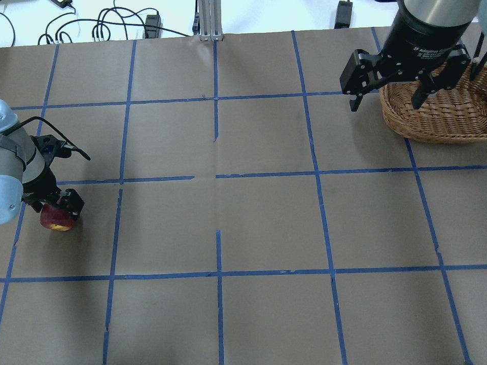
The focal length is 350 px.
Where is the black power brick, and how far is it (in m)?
(343, 16), 1.154 m
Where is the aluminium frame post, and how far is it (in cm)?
(210, 12), 97.4 cm
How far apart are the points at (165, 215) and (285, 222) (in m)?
0.284
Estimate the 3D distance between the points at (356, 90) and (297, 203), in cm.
38.9
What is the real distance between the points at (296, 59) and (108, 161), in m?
0.603
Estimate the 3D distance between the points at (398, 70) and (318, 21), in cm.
84.3
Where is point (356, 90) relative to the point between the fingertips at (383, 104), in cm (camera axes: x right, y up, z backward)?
-5.8, 1.1, 4.3
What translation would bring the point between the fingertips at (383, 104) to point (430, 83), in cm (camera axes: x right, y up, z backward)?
3.0, 1.3, 6.8
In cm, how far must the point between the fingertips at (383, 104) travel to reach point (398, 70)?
9.5
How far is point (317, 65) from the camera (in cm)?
100.6
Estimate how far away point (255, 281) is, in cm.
77.4
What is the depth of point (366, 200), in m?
0.837
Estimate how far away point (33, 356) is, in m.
0.738
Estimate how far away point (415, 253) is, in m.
0.778
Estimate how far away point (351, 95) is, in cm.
51.6
